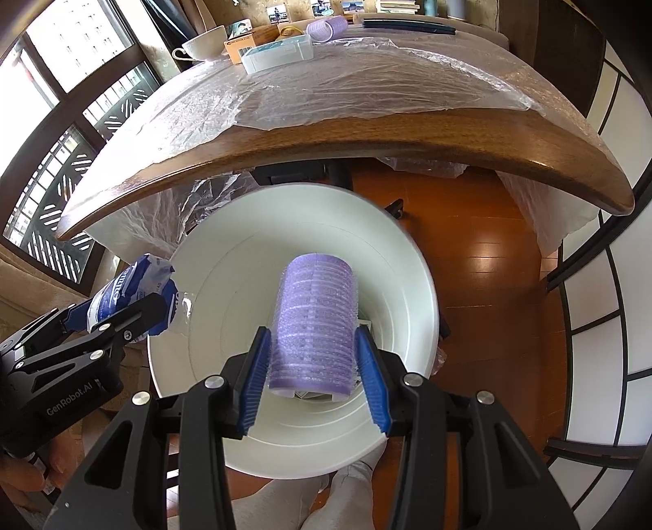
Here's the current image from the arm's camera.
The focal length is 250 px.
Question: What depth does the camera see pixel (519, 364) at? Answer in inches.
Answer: Depth: 27 inches.

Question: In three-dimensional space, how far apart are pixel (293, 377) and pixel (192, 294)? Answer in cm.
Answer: About 22 centimeters.

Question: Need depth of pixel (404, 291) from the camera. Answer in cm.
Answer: I'd estimate 21 centimeters.

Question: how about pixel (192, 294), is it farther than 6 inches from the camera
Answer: Yes.

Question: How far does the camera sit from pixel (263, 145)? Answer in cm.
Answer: About 14 centimeters.

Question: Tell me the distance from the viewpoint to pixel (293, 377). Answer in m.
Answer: Close to 0.10 meters.

